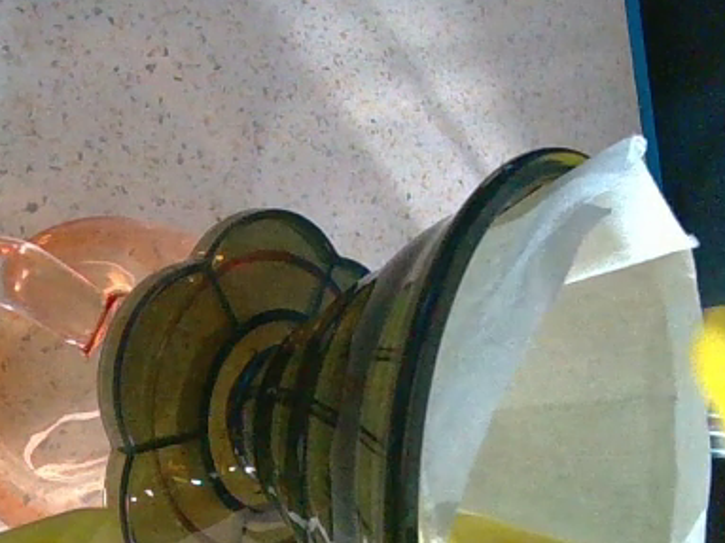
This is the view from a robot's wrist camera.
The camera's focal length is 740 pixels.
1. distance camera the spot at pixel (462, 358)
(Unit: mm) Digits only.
97
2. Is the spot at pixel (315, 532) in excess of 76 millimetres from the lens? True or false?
True
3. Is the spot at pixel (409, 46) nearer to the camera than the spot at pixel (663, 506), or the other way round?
spot at pixel (663, 506)
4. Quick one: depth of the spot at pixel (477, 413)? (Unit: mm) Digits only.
94
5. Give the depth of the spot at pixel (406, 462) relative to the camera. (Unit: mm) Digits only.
92
